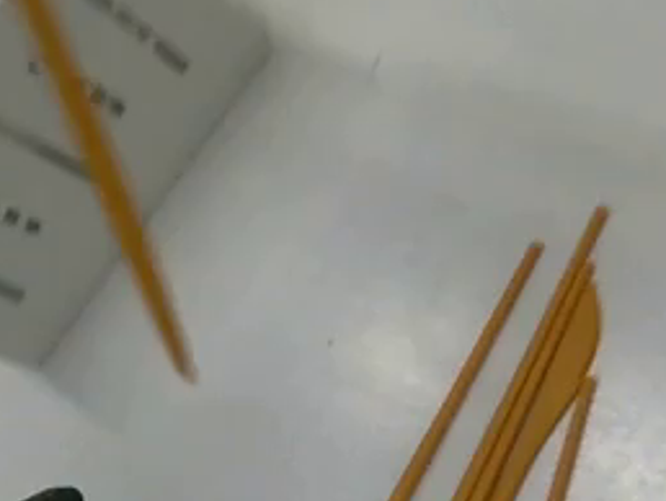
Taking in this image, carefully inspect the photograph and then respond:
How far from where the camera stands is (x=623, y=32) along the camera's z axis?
0.405m

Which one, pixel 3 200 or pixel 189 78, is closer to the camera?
pixel 3 200

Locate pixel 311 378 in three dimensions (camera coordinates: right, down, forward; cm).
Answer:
(-0.9, 5.3, 42.1)

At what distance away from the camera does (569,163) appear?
0.397 metres

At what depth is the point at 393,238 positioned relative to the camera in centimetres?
42.4

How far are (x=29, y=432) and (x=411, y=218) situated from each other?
21.1 cm

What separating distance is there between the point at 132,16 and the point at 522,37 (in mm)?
157

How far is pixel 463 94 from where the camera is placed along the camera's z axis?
430 millimetres

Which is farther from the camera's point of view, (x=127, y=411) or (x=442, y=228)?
(x=127, y=411)

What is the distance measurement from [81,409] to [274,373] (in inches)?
4.09

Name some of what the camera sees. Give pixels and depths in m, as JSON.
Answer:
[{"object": "white caddy", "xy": [3, 135], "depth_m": 0.412}]

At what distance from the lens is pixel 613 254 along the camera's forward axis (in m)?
0.377

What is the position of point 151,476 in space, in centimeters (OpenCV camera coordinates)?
(-8.0, 9.9, 44.3)

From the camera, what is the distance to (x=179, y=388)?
450 millimetres

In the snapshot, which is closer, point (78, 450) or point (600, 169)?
point (600, 169)

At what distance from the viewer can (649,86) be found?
0.392 m

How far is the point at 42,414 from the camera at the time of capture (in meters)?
0.483

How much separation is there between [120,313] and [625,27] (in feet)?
0.837
